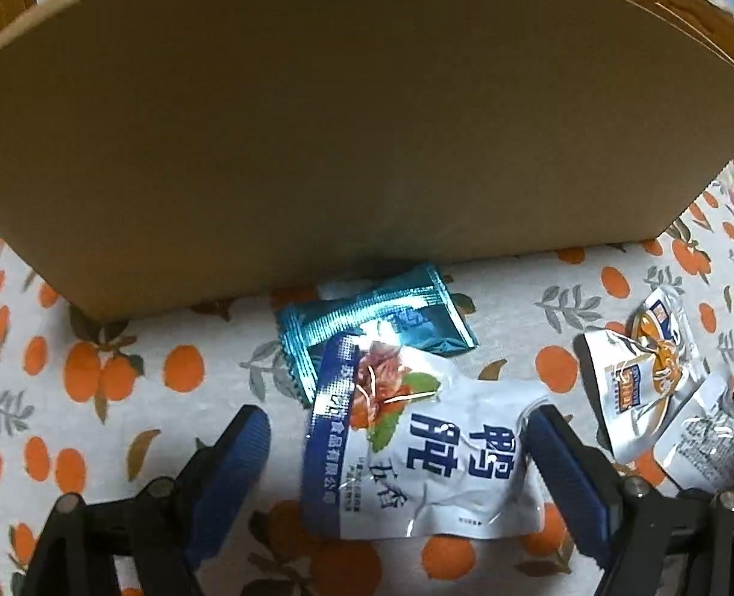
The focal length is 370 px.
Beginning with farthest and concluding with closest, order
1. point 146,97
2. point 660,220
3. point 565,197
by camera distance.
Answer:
1. point 660,220
2. point 565,197
3. point 146,97

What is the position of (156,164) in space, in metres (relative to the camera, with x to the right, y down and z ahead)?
(-0.051, -0.032, 0.075)

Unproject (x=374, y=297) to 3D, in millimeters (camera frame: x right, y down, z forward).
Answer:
(3, 0, 135)

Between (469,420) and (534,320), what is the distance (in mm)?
63

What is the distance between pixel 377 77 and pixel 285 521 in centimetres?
13.2

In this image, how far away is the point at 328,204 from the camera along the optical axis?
0.344ft

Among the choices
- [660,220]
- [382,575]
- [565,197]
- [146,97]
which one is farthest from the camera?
[660,220]

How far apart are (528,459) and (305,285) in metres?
0.106

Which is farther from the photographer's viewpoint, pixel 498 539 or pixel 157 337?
pixel 157 337

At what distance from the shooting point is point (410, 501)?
0.346 ft

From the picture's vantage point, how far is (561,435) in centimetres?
8.8

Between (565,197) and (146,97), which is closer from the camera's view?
(146,97)

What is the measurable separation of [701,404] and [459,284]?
13.0 cm

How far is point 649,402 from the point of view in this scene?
0.406 feet

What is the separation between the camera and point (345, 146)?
0.281ft

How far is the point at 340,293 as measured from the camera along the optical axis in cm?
14.8

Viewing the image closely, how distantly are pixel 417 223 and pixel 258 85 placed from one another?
73mm

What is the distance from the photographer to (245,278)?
0.435 ft

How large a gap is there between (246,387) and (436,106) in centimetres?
11.1

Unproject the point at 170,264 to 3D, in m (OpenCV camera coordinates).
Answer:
(-0.067, -0.012, 0.112)

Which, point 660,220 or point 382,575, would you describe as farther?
point 660,220

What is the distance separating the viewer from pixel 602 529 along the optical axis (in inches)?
2.20

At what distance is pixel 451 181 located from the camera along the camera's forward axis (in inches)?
4.16
